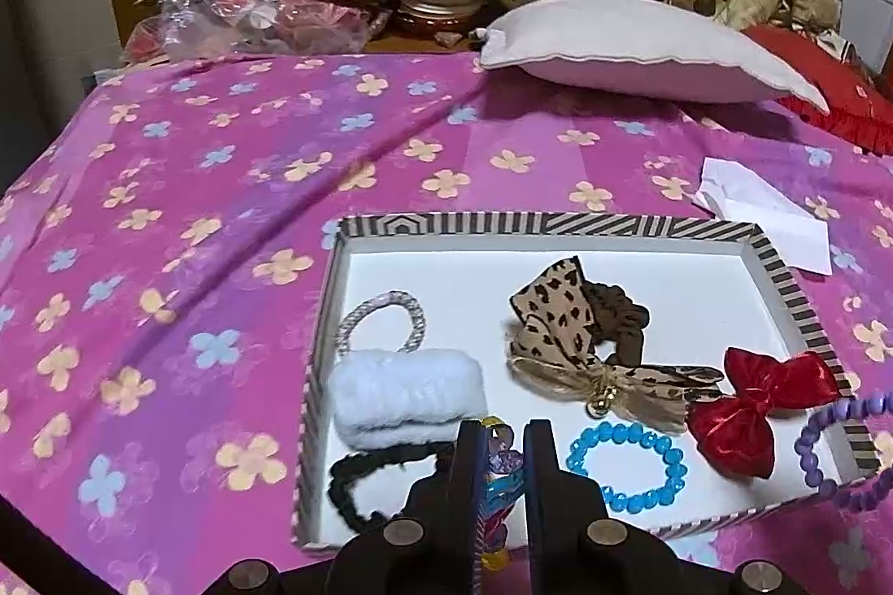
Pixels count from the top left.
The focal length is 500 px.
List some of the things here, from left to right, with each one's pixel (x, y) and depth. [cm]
- black hair tie: [350, 469]; 23.6 cm
- blue beaded bracelet: [618, 433]; 27.6 cm
- white striped box: [707, 286]; 37.0 cm
- white paper: [729, 190]; 44.5 cm
- red bow: [733, 433]; 27.0 cm

